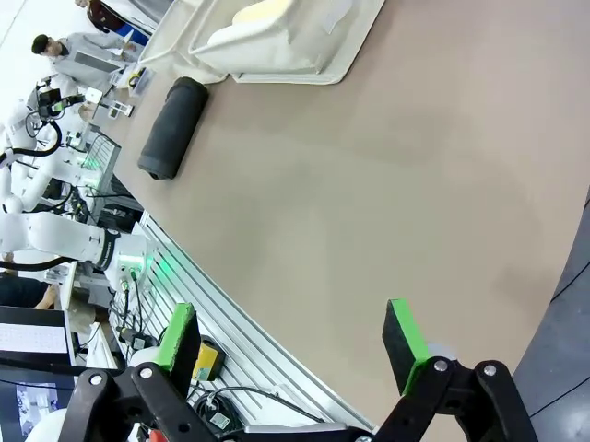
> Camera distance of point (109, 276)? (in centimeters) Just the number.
93.5
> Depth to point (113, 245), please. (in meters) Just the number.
0.919
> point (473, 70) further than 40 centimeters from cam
no
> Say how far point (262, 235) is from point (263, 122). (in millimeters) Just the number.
184
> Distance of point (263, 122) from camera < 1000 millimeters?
yes
